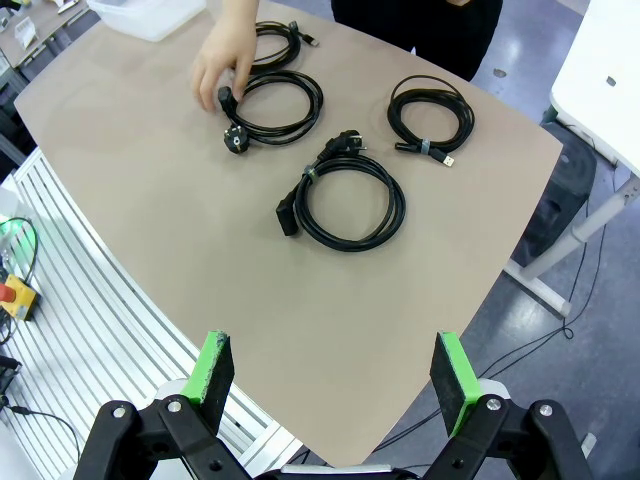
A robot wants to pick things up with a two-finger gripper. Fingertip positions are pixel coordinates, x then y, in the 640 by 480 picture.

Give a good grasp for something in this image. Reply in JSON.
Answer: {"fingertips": [[380, 201], [411, 201]]}

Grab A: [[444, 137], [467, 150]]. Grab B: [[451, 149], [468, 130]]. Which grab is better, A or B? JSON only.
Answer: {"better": "A", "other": "too_narrow"}

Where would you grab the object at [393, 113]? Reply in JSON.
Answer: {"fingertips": [[449, 131], [472, 143]]}

